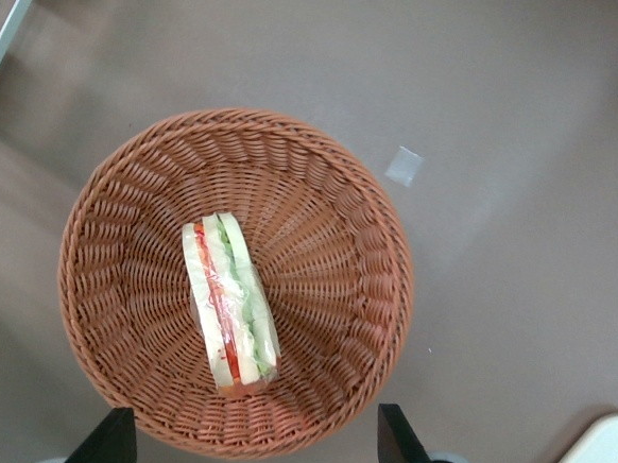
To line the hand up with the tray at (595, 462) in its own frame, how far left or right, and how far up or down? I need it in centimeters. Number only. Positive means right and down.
[32, 19]
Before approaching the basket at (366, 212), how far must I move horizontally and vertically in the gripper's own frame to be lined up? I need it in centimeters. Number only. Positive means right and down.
[8, -6]
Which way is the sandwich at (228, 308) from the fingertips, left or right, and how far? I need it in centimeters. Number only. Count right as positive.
-3
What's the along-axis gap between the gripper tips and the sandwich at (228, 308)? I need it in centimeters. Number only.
14
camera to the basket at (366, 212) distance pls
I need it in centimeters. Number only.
34
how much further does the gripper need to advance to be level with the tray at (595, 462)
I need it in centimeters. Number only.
21
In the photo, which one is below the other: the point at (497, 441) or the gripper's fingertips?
the point at (497, 441)
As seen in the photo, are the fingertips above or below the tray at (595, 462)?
above
